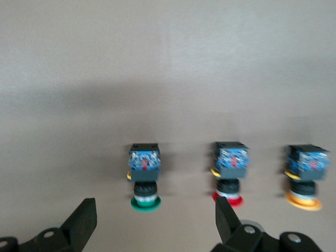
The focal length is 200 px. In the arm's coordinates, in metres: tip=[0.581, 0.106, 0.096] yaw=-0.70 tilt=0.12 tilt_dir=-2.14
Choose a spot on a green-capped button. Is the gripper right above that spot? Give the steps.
Green-capped button: at (145, 201)
Going straight down, the gripper lands at: (158, 164)
Offset right in the image ~ -0.016 m
Offset up in the image ~ -0.049 m
Image right, in the arm's axes = (cos(yaw), sin(yaw)) = (cos(-0.70), sin(-0.70)) = (0.765, -0.644)
Image up, in the arm's axes = (-sin(yaw), cos(yaw)) = (0.644, 0.765)
Move = offset right * image right + offset up * image up = -0.016 * (0.765, -0.644) + (-0.049) * (0.644, 0.765) = (-0.044, -0.027) m
New position = tip + move = (0.581, 0.106) + (-0.044, -0.027) = (0.537, 0.079) m
Length of the move = sqrt((-0.044)**2 + (-0.027)**2) = 0.052 m
Lined up (within 0.02 m)? 0.052 >= 0.02, so no
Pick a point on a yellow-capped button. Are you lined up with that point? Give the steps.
Yellow-capped button: at (303, 201)
Going straight down, the gripper lands at: (158, 164)
Offset right in the image ~ 0.184 m
Offset up in the image ~ -0.059 m
Image right, in the arm's axes = (cos(yaw), sin(yaw)) = (cos(-0.70), sin(-0.70)) = (0.765, -0.644)
Image up, in the arm's axes = (-sin(yaw), cos(yaw)) = (0.644, 0.765)
Move = offset right * image right + offset up * image up = 0.184 * (0.765, -0.644) + (-0.059) * (0.644, 0.765) = (0.103, -0.164) m
New position = tip + move = (0.581, 0.106) + (0.103, -0.164) = (0.684, -0.058) m
Length of the move = sqrt(0.103**2 + (-0.164)**2) = 0.194 m
Lined up (within 0.02 m)? 0.194 >= 0.02, so no
